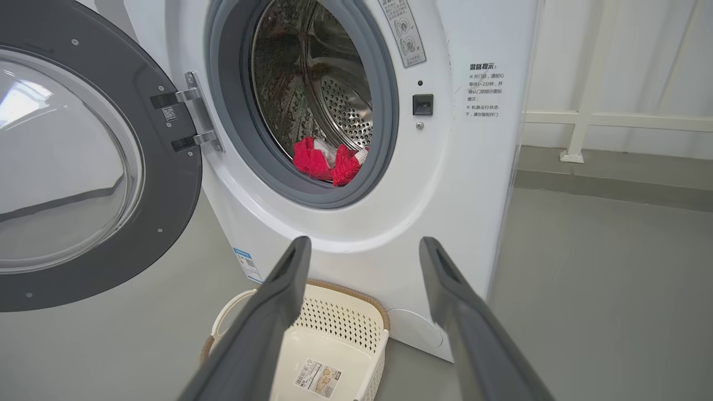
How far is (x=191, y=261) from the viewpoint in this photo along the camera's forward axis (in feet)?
2.897

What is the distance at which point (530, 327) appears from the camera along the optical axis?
21.56 inches

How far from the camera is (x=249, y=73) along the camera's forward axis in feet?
1.606

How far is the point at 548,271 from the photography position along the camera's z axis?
0.663m

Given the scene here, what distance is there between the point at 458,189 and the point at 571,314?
1.580 feet

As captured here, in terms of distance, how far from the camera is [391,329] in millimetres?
529

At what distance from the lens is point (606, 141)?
100.0cm

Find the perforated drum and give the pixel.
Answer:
(345, 112)

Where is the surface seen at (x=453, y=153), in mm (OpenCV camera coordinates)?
(106, -49, 298)

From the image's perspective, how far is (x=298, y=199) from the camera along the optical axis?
0.498m

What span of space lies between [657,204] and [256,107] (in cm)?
117.5

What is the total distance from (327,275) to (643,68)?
114.5 cm

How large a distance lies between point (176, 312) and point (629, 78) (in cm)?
152.3

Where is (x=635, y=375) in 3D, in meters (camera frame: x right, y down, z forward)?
(0.479, 0.303, 0.440)

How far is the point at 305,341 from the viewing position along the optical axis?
1.918ft

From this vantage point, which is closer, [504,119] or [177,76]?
[504,119]

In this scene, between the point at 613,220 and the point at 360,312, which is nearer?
the point at 360,312

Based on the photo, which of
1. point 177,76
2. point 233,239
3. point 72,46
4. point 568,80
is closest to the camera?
point 72,46
